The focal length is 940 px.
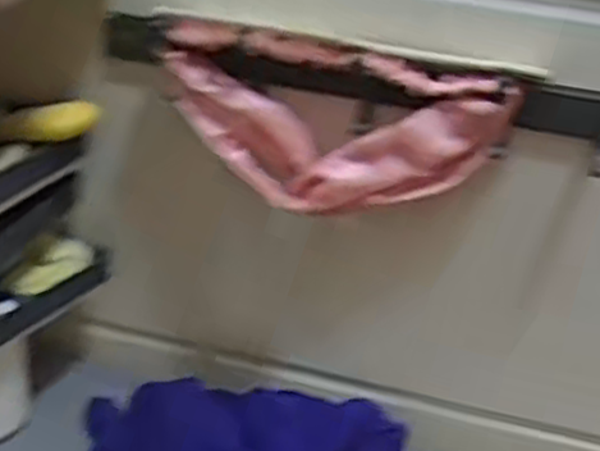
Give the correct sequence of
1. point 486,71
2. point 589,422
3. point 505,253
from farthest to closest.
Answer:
point 589,422
point 505,253
point 486,71

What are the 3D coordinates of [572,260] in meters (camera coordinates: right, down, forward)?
(0.170, 0.022, 0.590)

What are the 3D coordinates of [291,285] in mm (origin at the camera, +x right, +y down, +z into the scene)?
(-6, 43, 674)

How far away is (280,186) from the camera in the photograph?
0.578m

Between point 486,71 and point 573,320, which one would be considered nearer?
point 486,71

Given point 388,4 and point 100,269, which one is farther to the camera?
point 100,269

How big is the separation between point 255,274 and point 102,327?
14.0 centimetres

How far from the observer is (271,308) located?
2.260 feet

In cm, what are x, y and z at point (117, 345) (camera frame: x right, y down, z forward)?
(-14.3, 9.4, 73.8)

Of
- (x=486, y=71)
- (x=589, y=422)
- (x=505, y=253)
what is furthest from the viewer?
(x=589, y=422)

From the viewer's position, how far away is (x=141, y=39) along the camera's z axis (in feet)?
1.960

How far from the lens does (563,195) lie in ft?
1.815

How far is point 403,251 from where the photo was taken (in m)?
0.629

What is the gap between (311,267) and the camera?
66.2 centimetres

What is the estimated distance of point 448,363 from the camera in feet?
2.192

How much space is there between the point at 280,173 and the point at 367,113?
0.066 metres

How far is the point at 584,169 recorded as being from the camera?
0.554 metres

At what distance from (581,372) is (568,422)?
0.045 metres

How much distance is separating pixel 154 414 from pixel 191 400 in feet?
0.094

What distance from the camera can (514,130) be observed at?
549 millimetres

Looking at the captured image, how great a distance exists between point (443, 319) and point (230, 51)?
0.233 meters

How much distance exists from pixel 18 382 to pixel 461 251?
0.321 metres

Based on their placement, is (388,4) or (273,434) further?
(273,434)
